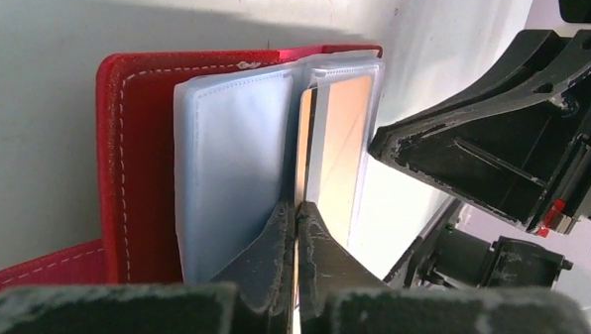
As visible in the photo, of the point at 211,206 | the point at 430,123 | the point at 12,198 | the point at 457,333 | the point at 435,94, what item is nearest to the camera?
the point at 457,333

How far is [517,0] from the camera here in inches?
19.78

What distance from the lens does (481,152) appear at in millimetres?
195

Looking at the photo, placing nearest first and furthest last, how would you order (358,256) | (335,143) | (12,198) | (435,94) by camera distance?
(12,198) → (335,143) → (358,256) → (435,94)

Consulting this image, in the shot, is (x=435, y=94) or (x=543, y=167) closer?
(x=543, y=167)

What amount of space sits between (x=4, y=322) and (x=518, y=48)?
255 millimetres

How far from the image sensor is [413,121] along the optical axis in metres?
0.200

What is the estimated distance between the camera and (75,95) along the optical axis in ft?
0.302

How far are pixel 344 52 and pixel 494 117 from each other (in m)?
0.081

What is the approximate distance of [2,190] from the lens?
8.6 cm

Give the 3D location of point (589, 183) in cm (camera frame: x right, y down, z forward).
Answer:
(14.0, 0.8, 19.9)

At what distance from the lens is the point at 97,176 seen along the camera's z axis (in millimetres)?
94

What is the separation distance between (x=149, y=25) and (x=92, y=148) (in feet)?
0.105

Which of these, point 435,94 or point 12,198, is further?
point 435,94

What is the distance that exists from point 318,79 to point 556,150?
13.1 cm

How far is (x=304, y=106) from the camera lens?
135 mm

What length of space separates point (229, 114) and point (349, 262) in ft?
0.150

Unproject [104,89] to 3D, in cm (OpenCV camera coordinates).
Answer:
(-4.0, -1.6, 8.8)

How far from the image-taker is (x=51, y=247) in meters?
0.099

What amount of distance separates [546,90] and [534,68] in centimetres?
3.4

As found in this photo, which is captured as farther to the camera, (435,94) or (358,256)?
(435,94)

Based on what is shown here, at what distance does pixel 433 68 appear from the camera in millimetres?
309

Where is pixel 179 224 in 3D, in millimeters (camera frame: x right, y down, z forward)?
(-28, 14, 105)
